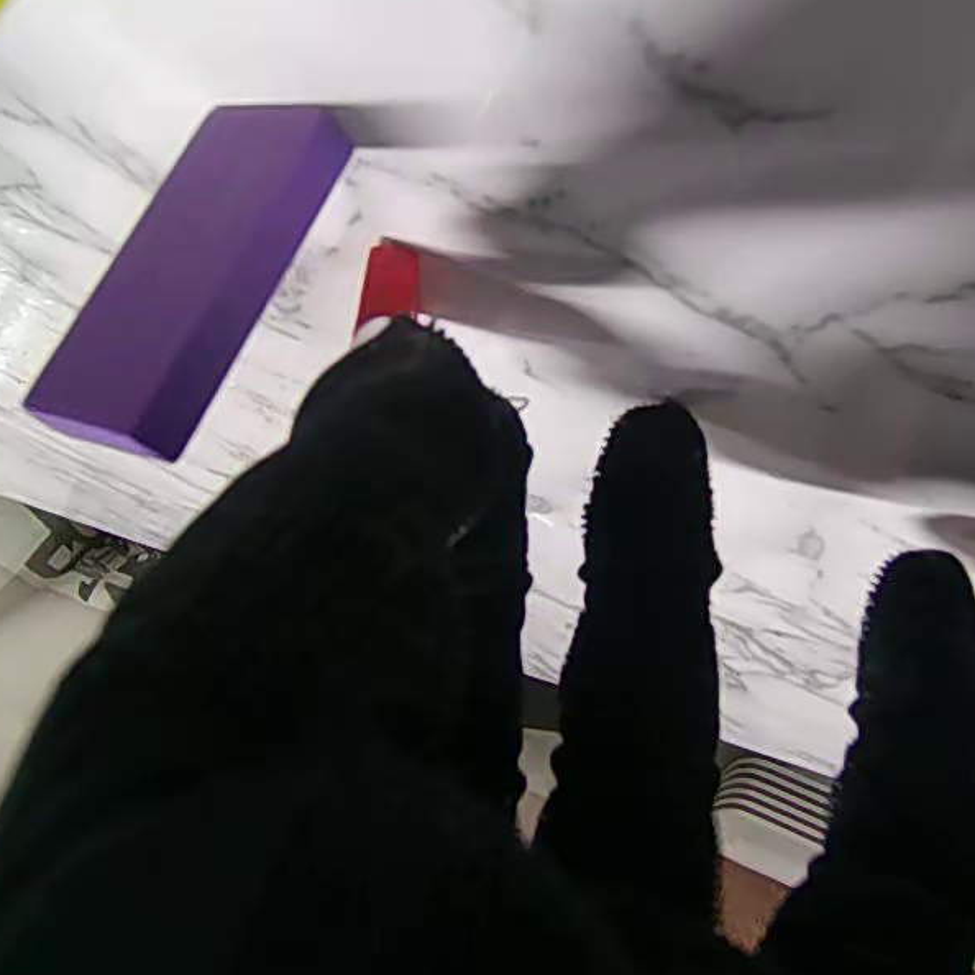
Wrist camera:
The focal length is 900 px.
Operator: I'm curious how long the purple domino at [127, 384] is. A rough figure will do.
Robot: I'd guess 43 mm.
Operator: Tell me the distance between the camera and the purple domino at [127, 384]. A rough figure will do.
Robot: Close to 90 mm.
